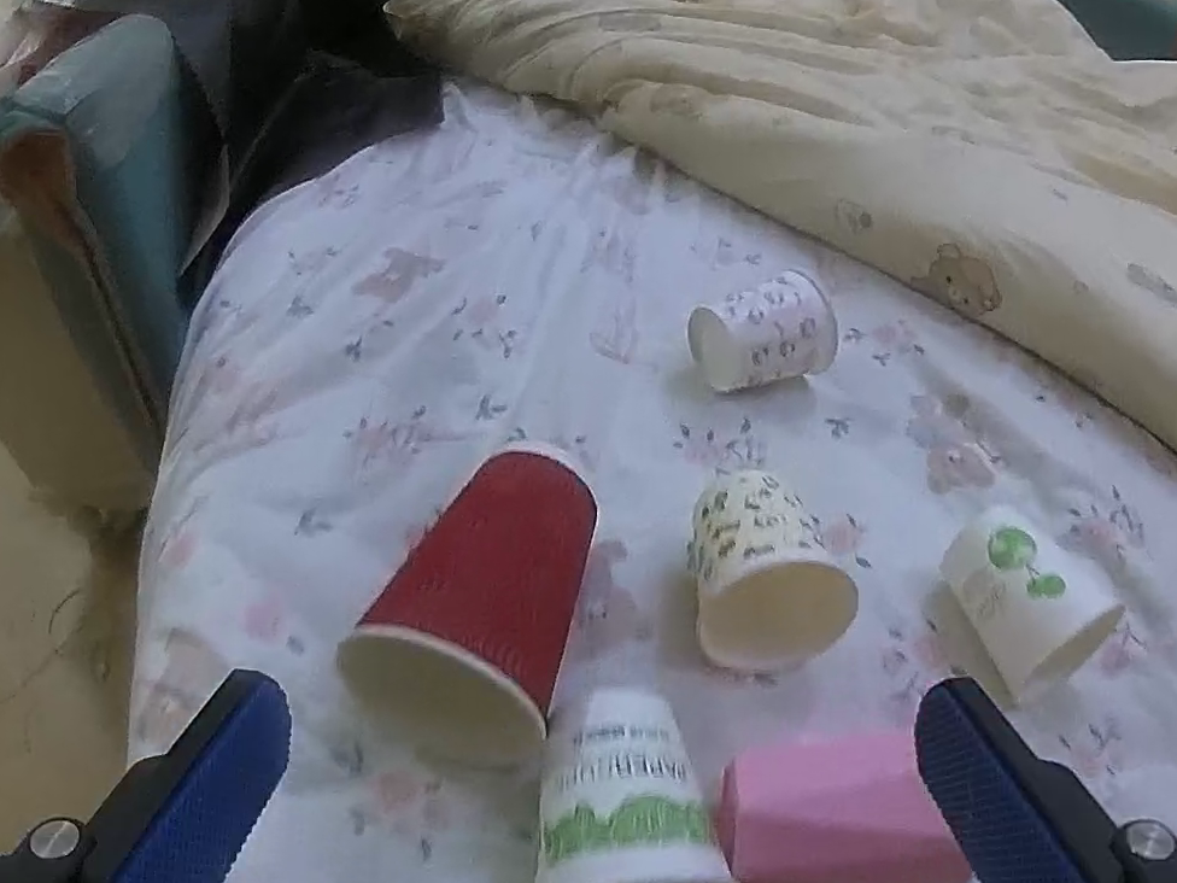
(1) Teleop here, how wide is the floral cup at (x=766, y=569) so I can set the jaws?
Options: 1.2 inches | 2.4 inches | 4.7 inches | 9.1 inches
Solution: 2.4 inches
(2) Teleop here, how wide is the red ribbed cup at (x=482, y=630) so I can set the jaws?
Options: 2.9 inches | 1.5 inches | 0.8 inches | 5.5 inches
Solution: 2.9 inches
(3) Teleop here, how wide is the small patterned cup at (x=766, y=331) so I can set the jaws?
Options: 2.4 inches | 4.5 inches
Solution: 2.4 inches
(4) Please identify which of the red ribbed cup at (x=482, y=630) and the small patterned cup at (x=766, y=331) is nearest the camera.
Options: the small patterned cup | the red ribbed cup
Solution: the red ribbed cup
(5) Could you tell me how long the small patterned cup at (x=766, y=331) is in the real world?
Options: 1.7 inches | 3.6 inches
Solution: 3.6 inches
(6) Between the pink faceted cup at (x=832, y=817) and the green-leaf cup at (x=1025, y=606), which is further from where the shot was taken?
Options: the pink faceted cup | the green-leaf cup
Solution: the green-leaf cup
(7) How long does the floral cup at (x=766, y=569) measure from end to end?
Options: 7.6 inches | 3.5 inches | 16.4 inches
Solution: 3.5 inches
